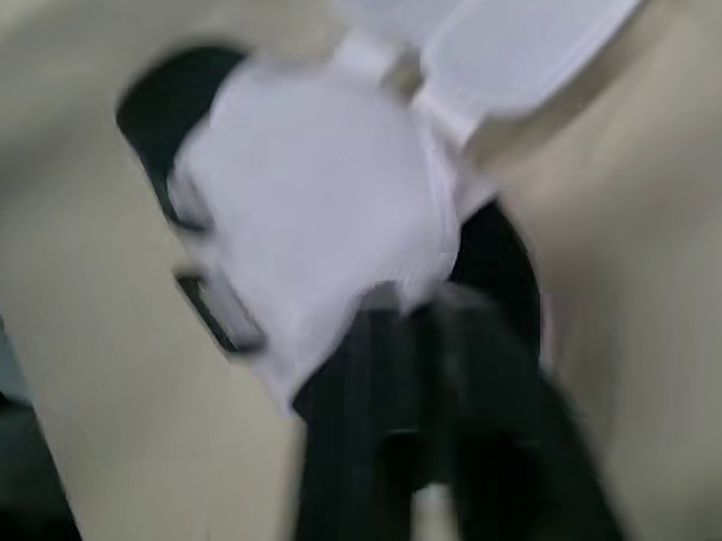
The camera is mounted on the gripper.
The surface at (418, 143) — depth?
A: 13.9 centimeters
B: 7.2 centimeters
A
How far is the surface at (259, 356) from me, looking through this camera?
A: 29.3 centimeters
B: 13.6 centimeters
B
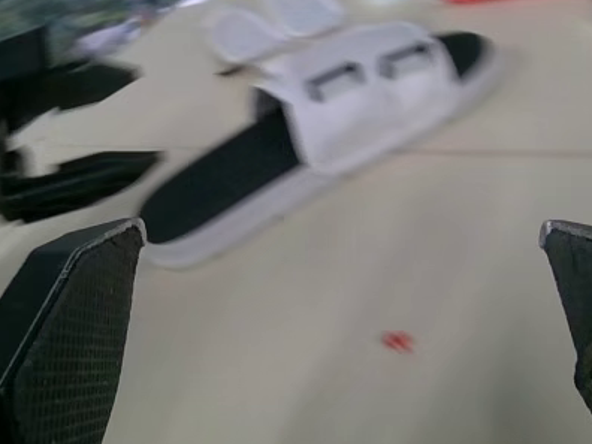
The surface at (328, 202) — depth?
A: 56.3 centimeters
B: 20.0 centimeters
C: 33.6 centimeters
C
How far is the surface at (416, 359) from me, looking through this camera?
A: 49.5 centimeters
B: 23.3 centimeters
B
